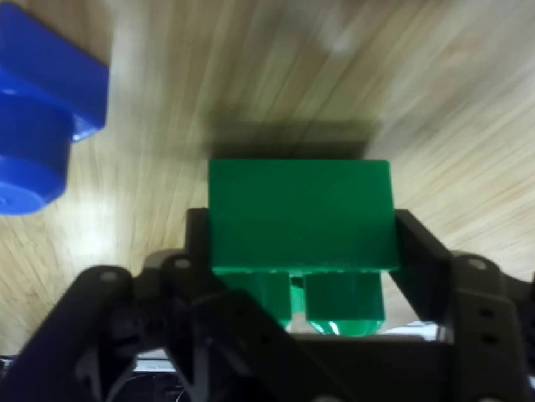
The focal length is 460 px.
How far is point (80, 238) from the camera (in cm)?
24.0
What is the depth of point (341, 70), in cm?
12.7
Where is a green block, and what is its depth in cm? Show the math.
Location: (301, 212)
Opposite edges: (210, 217), (394, 217)
Size in the image = 394 - 210 = 184 px
Physical size ≈ 6.1 cm
Distance = focal length · physical size / size in the image = 460 · 6.1 / 184 = 15.2 cm
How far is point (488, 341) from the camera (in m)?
0.086
